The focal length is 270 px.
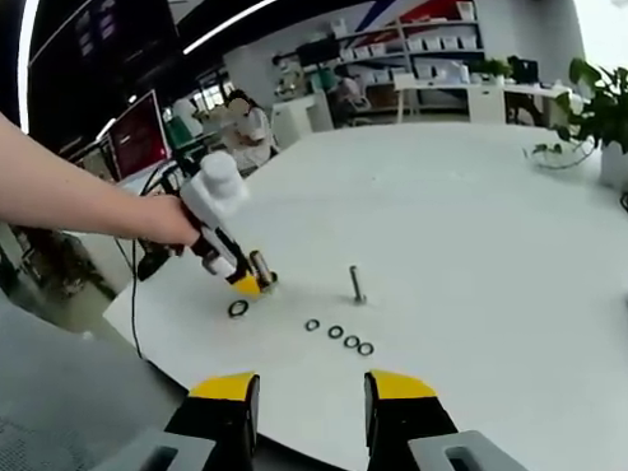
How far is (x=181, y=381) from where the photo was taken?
11.64 inches

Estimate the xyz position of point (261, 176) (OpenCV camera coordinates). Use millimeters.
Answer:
(-180, -209, 914)

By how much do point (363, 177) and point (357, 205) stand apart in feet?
0.474

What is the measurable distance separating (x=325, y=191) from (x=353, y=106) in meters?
3.925

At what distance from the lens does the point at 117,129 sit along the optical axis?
0.741 meters

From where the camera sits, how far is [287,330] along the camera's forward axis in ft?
1.105

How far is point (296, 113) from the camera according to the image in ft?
11.100

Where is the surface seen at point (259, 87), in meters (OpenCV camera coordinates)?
(-1.117, -3.192, 5.047)

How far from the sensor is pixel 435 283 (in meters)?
0.334

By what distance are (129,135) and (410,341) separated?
989 mm

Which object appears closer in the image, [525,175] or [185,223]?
[185,223]

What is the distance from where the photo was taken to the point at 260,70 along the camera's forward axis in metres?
4.867

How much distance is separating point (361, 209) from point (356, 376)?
0.353 metres

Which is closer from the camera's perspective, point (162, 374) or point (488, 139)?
point (162, 374)

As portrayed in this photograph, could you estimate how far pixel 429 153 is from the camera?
0.718 m

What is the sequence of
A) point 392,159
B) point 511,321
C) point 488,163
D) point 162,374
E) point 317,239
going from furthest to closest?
point 392,159, point 488,163, point 317,239, point 162,374, point 511,321

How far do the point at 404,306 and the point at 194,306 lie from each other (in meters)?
0.343

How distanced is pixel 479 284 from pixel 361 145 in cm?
72.5

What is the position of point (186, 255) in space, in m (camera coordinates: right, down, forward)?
(-0.302, 0.044, 0.590)

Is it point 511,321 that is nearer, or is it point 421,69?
point 511,321

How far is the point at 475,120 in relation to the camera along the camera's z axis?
2.290 m

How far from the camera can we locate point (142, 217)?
9.97 inches

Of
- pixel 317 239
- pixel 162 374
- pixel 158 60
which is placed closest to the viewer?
pixel 162 374
